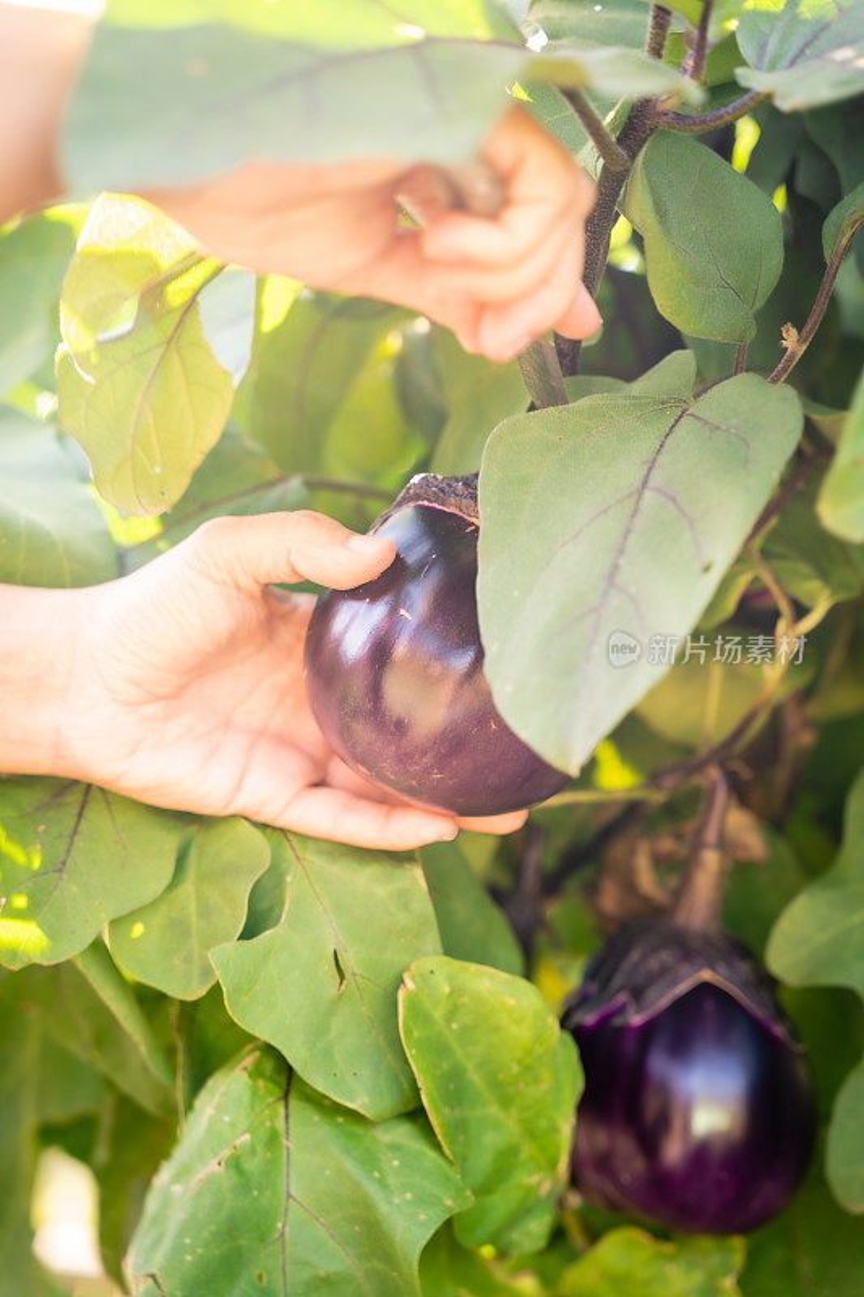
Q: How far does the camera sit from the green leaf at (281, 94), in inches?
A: 16.0in
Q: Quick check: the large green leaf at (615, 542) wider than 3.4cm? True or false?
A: true
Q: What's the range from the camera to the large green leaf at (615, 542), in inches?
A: 18.8in
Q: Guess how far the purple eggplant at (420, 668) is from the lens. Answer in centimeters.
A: 54.5cm
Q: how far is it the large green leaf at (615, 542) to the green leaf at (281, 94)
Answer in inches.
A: 6.1in
